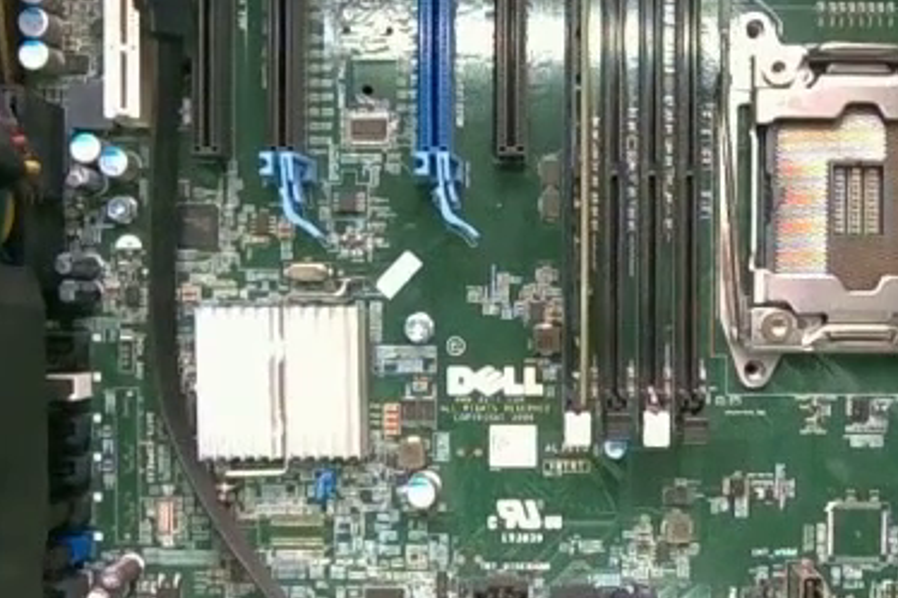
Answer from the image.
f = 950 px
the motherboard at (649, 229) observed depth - 0.26 m
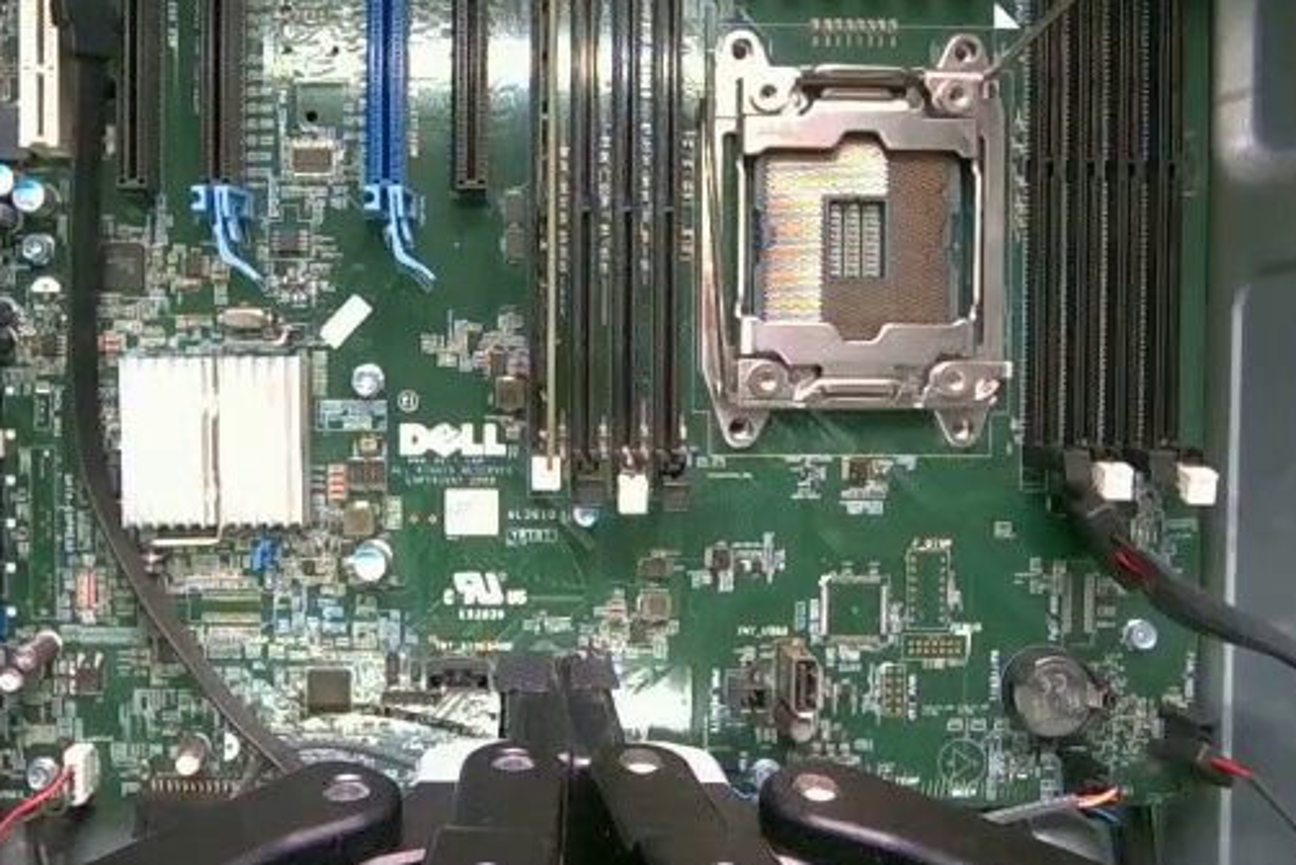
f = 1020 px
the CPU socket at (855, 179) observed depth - 0.25 m
